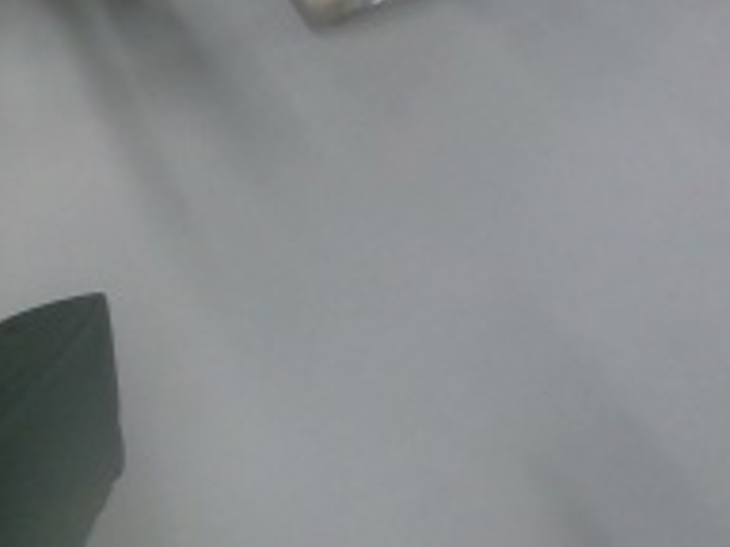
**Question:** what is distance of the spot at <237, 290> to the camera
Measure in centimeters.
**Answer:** about 23.7 cm

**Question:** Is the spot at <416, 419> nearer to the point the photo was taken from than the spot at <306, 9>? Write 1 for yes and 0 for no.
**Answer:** 1

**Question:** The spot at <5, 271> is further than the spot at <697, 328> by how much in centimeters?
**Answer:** about 7.1 cm

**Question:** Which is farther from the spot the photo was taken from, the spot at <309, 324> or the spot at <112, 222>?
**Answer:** the spot at <112, 222>

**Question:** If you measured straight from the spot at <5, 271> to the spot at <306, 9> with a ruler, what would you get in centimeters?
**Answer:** about 13.8 cm

